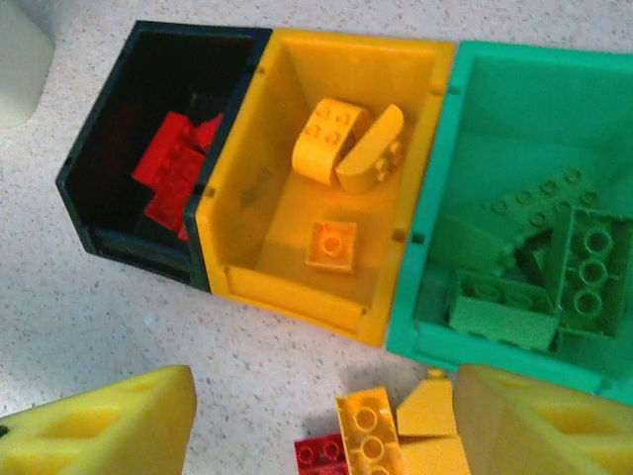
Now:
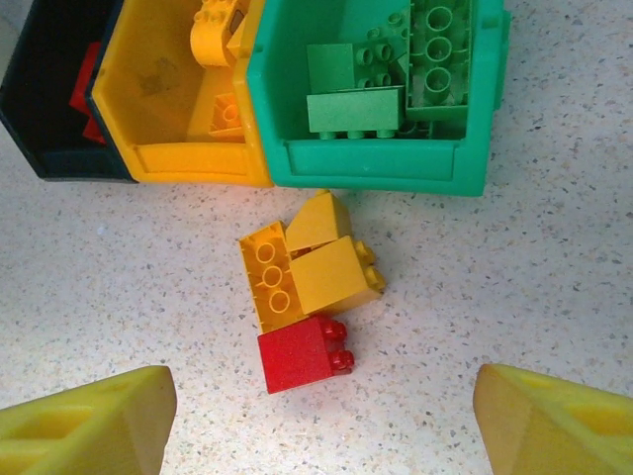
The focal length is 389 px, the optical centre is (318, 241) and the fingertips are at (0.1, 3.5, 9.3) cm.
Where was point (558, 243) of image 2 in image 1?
out of view
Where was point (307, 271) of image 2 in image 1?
[420, 464]
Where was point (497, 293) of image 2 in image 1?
out of view
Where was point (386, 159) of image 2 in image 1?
[521, 370]
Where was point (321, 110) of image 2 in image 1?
[469, 311]
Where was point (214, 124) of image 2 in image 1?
[311, 253]
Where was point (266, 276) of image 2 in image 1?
[365, 446]
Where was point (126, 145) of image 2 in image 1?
[217, 267]
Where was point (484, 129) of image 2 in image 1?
out of view
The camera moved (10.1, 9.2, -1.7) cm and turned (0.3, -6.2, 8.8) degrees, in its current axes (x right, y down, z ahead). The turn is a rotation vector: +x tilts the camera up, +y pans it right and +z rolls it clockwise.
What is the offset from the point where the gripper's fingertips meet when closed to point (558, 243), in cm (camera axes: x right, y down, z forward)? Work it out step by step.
In image 1: out of view, so can't triangulate
Depth ≈ 19.8 cm
Right of the camera ≈ 12.4 cm
Down from the camera ≈ 0.1 cm
Offset = (right, down, depth) - fingertips = (12.4, 0.1, 19.8) - (0.1, 3.5, 9.3) = (12.3, -3.4, 10.5) cm
Between the fingers? no
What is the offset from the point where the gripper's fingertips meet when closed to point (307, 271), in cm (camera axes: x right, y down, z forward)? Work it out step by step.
In image 1: (420, 464)
Lens distortion: small
With the camera's turn undone = (420, 464) rotated by (-0.3, 6.2, -8.8) degrees = (502, 453)
Parallax in x = 502 - 307 = 195 px
Pixels from centre = 502 - 318 = 184 px
Depth = (focal length · move right - pixels from centre · move ahead) / parallax = (389 · 10.1 - 184 · (-1.7)) / 195 = (3928.9 - (-312.8)) / 195 = 4241.7 / 195 = 21.8 cm
Right of the camera = (x - centre x) · depth / focal length = (307 - 318) · 21.8 / 389 = -0.6 cm
Down from the camera = (y - centre y) · depth / focal length = (271 - 241) · 21.8 / 389 = 1.7 cm
Offset = (right, down, depth) - fingertips = (-0.6, 1.7, 21.8) - (0.1, 3.5, 9.3) = (-0.7, -1.8, 12.5) cm
Between the fingers? no
